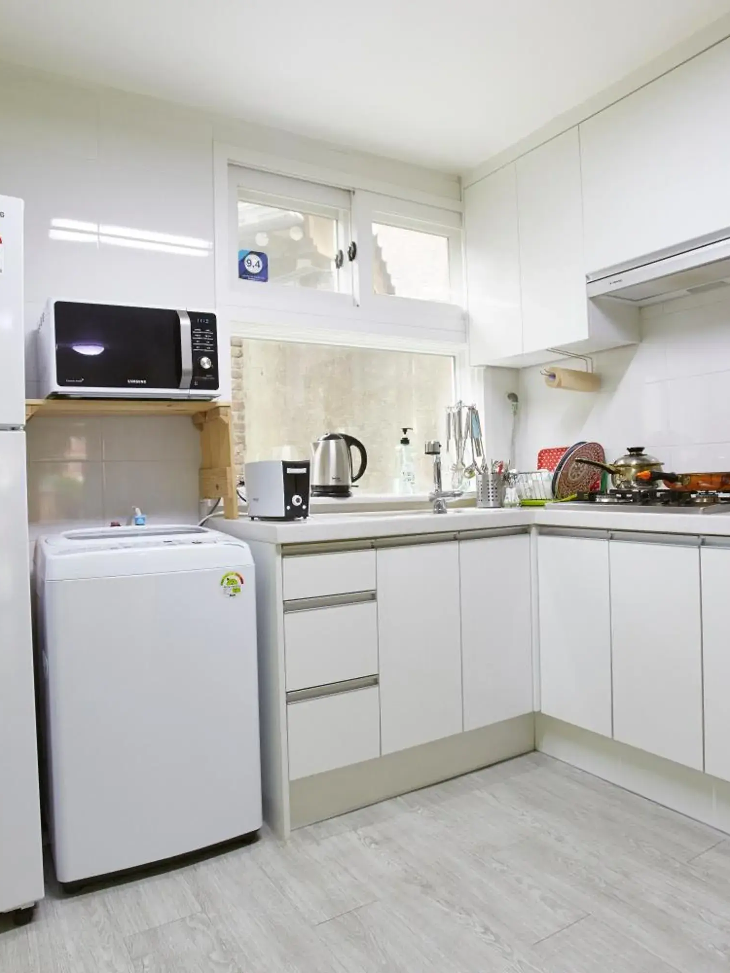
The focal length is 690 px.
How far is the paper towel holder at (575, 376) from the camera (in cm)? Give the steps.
Opposite edges: (541, 370), (601, 384)
True size ≈ 25.6 cm
Size in pixels = √((601 - 541)² + (384 - 370)²) = 62 px
Depth = focal length · true size / size in pixels = 690 · 25.6 / 62 = 284.9 cm
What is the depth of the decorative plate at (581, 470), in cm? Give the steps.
Opposite edges: (576, 442), (576, 496)
True size ≈ 22.1 cm
Size in pixels = 496 - 442 = 54 px
Depth = focal length · true size / size in pixels = 690 · 22.1 / 54 = 282.4 cm
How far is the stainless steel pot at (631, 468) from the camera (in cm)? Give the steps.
Opposite edges: (610, 488), (655, 457)
True size ≈ 19.0 cm
Size in pixels = √((655 - 610)² + (488 - 457)²) = 55 px
Depth = focal length · true size / size in pixels = 690 · 19.0 / 55 = 238.4 cm
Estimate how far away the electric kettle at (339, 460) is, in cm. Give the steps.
Opposite edges: (339, 432), (339, 496)
True size ≈ 25.5 cm
Size in pixels = 496 - 432 = 64 px
Depth = focal length · true size / size in pixels = 690 · 25.5 / 64 = 274.9 cm
